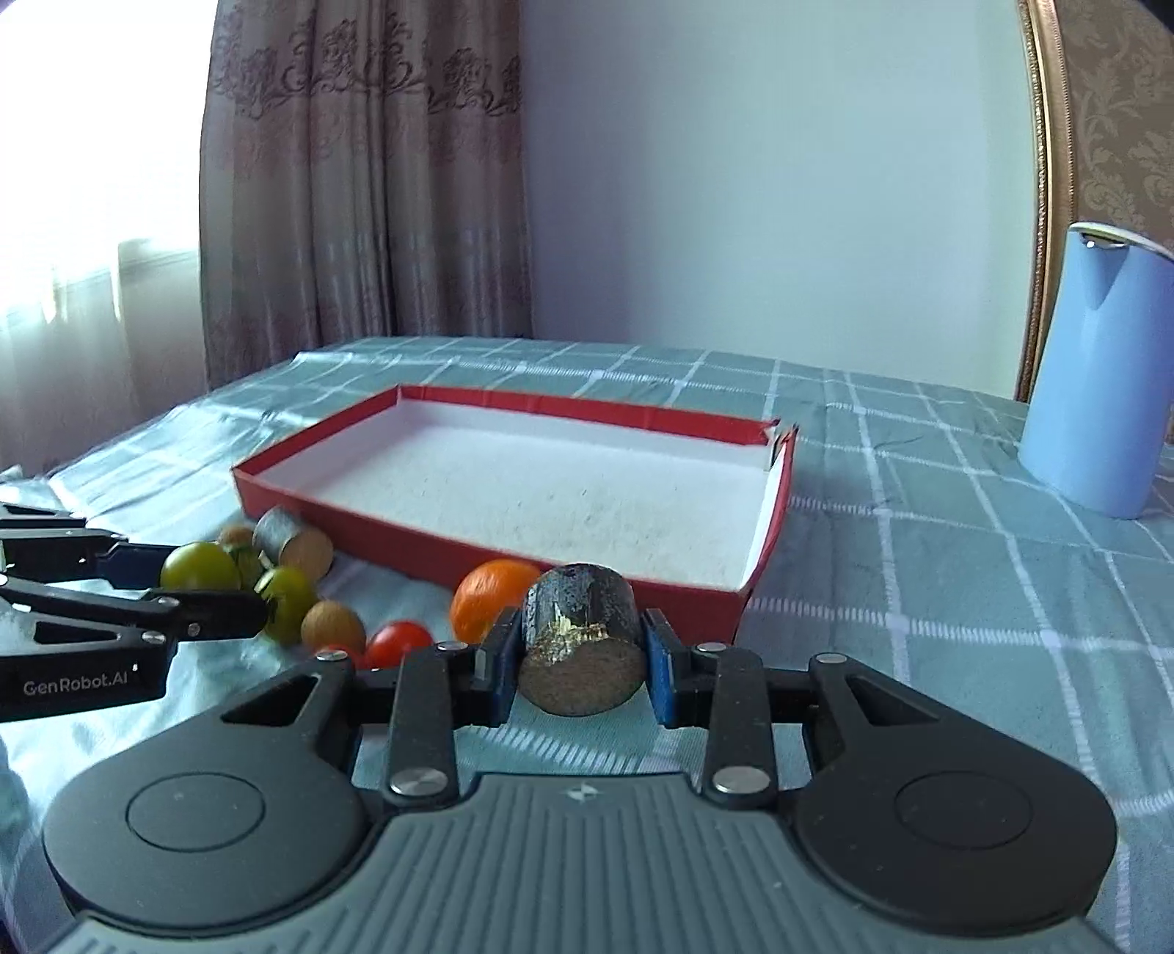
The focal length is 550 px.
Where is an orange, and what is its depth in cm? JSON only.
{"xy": [499, 584], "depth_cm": 20.3}
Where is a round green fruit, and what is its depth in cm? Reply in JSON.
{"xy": [202, 564], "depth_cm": 17.5}
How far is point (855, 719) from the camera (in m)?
0.07
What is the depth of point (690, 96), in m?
0.99
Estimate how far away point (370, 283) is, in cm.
105.0
